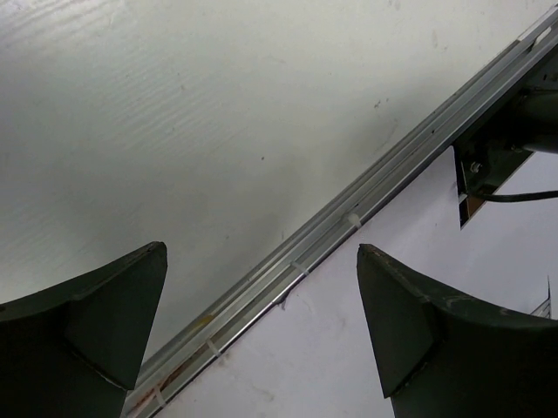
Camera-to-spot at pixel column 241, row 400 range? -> 11.5 inches, roughly.
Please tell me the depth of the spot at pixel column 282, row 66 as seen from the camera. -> 8.8 inches or so.
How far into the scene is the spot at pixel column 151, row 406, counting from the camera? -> 9.9 inches.
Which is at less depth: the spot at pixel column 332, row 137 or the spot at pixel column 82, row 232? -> Going with the spot at pixel column 82, row 232.
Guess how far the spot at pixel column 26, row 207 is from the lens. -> About 6.9 inches.
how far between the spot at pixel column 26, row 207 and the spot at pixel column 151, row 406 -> ~6.7 inches
